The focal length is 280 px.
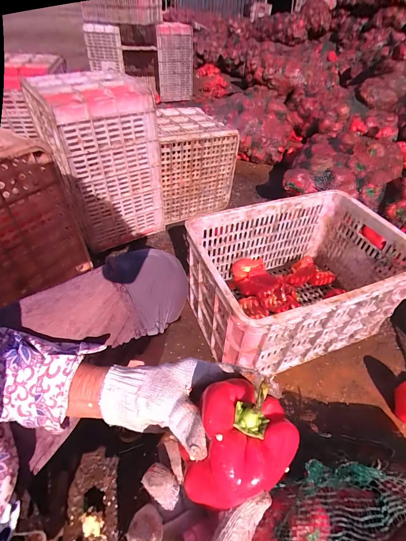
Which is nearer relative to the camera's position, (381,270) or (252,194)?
(381,270)

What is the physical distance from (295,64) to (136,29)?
3.492 feet

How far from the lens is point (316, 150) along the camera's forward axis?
1.264m

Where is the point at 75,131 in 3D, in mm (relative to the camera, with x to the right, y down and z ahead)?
(-326, -355, 715)

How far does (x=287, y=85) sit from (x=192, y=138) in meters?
1.330

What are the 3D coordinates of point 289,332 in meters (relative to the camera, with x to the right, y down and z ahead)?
(0.181, 0.130, 0.586)

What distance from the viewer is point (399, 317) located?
901mm

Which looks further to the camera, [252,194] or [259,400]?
[252,194]

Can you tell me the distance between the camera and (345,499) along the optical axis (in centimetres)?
41.6

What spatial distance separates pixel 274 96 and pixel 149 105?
1.582m

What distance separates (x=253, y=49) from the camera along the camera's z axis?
1797 mm

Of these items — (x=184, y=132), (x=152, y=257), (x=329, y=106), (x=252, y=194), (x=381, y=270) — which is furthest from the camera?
(x=329, y=106)

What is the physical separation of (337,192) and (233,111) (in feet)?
3.014

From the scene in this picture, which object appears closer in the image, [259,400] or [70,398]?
[259,400]

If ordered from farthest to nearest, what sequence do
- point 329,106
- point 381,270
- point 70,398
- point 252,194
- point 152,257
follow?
point 329,106 → point 252,194 → point 381,270 → point 152,257 → point 70,398

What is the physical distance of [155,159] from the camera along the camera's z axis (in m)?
0.895

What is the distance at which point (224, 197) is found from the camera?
3.955ft

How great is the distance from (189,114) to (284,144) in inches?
24.52

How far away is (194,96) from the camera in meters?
2.159

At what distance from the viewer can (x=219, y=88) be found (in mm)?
2215

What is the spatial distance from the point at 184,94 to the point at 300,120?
99.1 centimetres

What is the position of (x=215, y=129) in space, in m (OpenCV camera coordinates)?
(0.044, -0.512, 1.016)

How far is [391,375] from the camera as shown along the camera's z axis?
0.743 m
